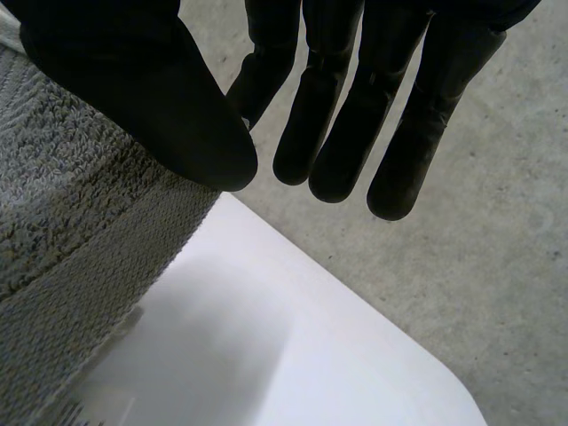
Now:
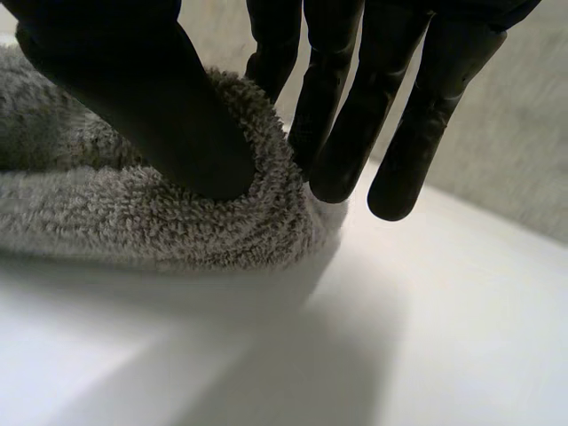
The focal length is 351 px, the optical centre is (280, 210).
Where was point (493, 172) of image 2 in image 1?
[310, 204]
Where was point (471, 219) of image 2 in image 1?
[269, 251]
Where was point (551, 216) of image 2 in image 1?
[354, 264]
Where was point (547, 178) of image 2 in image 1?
[358, 223]
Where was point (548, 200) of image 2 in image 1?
[355, 245]
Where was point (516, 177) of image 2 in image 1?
[330, 215]
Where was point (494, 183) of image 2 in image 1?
[310, 216]
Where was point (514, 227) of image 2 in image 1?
[316, 269]
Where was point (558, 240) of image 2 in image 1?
[356, 290]
